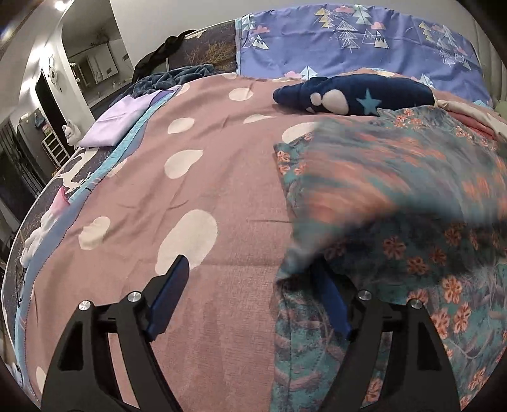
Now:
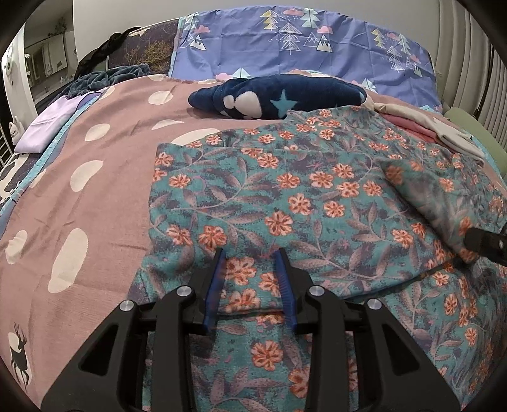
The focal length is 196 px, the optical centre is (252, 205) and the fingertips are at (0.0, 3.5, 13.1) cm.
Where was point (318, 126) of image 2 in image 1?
[408, 123]
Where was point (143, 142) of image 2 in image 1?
[246, 133]
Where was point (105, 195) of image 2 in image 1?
[224, 178]
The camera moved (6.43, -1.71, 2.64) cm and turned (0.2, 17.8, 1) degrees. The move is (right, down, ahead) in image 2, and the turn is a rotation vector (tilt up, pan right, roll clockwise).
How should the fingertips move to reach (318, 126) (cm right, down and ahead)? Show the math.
Same point in image 1: (408, 123)
Lens distortion: too large to triangulate
Depth by eye ≈ 21.9 cm
Right of the camera ≈ 8.2 cm
Down from the camera ≈ -9.9 cm
From the fingertips = (right, down, depth) − fingertips = (8.2, -9.9, 21.9) − (0.0, 3.5, 13.1) = (8.2, -13.4, 8.8) cm
Is that point where the fingertips would close? no
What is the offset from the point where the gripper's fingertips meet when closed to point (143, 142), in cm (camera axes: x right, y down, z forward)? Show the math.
Same point in image 1: (246, 133)
Lens distortion: too large to triangulate
Depth by eye ≈ 24.8 cm
Right of the camera ≈ -16.2 cm
Down from the camera ≈ -9.4 cm
From the fingertips = (right, down, depth) − fingertips = (-16.2, -9.4, 24.8) − (0.0, 3.5, 13.1) = (-16.2, -12.9, 11.7) cm
Is that point where the fingertips would close? no
